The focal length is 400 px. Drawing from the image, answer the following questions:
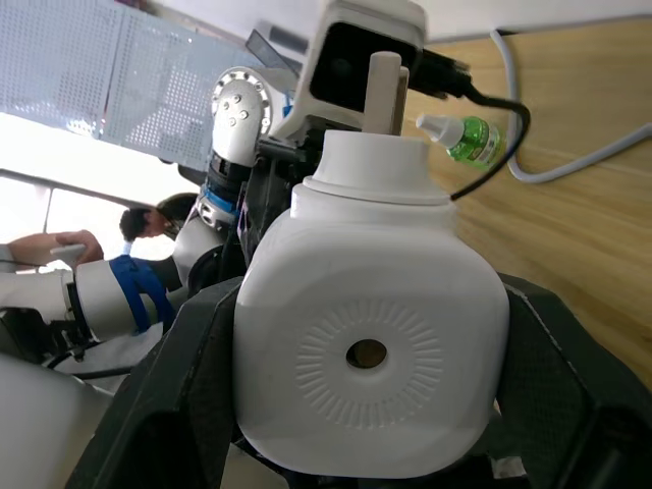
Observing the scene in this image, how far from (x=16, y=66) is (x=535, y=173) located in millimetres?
1384

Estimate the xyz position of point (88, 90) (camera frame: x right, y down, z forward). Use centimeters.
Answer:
(-71.6, -46.3, 117.4)

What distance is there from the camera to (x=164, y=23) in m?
1.148

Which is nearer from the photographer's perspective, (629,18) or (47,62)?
(629,18)

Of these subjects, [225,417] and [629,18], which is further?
[629,18]

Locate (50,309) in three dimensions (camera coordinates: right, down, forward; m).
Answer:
(-0.204, 0.048, 0.290)

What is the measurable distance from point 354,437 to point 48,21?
4.691ft

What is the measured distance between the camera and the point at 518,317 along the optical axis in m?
0.079

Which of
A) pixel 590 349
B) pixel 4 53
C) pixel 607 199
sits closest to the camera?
pixel 590 349

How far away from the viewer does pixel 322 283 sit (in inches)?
2.91

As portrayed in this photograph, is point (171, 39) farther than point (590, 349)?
Yes

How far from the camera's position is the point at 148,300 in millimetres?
319

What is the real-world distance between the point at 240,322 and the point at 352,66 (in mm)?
135

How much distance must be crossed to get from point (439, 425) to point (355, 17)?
0.486ft

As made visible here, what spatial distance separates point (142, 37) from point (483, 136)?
3.804ft

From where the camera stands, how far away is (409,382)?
82mm

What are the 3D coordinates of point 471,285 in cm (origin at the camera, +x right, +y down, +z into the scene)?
(2.8, 0.8, 7.6)

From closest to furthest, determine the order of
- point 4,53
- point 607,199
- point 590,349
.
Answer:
1. point 590,349
2. point 607,199
3. point 4,53

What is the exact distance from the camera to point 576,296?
27.1cm

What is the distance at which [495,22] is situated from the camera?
0.398 meters

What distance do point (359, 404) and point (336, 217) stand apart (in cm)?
3.9

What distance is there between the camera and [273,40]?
89.9 centimetres

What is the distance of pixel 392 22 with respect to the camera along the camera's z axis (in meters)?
0.158
